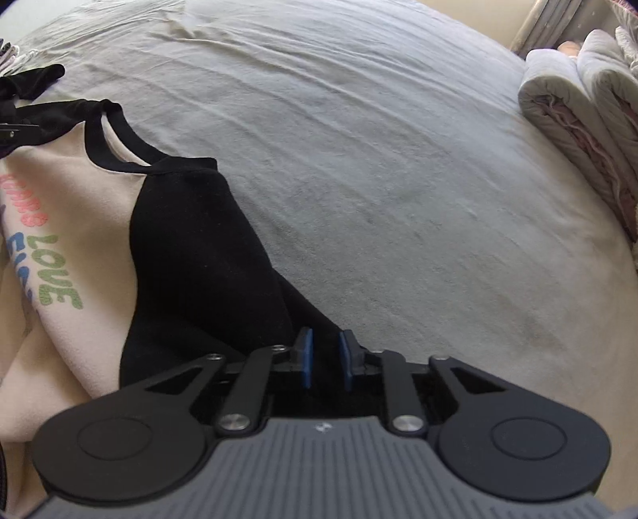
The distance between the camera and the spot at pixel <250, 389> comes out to 7.1 centimeters.
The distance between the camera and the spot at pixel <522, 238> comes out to 23.6 centimeters.
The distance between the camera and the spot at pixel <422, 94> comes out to 32.2 centimeters.
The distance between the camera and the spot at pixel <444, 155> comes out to 26.5 centimeters.
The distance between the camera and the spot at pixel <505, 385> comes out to 6.6 centimeters.
